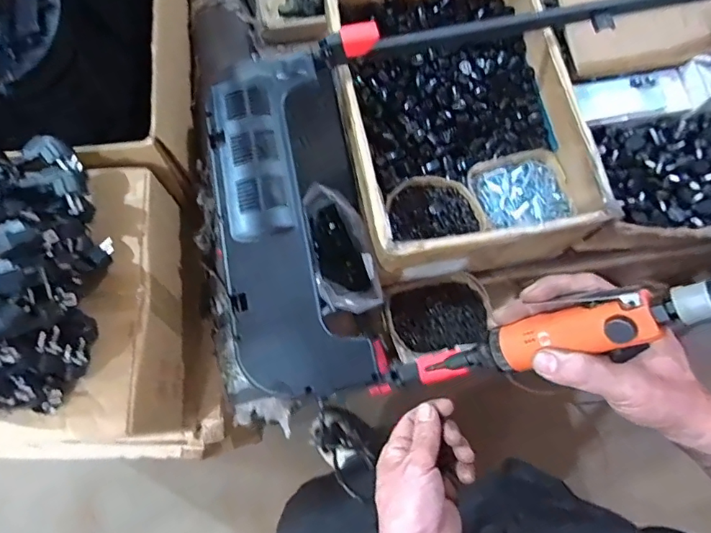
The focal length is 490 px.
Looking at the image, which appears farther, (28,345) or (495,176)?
(495,176)

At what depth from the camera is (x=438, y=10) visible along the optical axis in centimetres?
92.9

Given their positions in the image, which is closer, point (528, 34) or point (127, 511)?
point (528, 34)

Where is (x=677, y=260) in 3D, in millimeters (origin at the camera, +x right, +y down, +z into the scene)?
(579, -12, 924)

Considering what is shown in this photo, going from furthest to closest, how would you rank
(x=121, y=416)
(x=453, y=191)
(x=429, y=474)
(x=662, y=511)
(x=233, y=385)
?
(x=662, y=511)
(x=453, y=191)
(x=233, y=385)
(x=121, y=416)
(x=429, y=474)

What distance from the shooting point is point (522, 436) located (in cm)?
144.2

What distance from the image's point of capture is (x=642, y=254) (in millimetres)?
829

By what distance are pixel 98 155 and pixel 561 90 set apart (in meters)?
0.70

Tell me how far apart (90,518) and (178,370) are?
3.455ft

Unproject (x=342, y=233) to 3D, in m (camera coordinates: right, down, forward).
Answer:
(-0.025, -0.059, 0.854)

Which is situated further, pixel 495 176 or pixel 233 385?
pixel 495 176

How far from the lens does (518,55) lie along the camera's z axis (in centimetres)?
88.1

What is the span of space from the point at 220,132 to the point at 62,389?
0.38 metres

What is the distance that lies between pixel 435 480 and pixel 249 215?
0.39m

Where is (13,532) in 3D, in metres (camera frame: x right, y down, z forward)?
(-0.974, 0.753, 1.351)

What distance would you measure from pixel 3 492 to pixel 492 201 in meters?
1.54

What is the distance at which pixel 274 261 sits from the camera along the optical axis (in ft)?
2.04

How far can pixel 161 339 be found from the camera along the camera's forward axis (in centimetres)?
62.6

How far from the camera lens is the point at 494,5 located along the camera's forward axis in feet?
3.10

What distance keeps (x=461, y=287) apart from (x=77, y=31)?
0.68m

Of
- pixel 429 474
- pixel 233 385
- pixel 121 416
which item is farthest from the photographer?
pixel 233 385

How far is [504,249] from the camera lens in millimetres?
747

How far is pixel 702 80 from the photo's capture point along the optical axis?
2.898ft
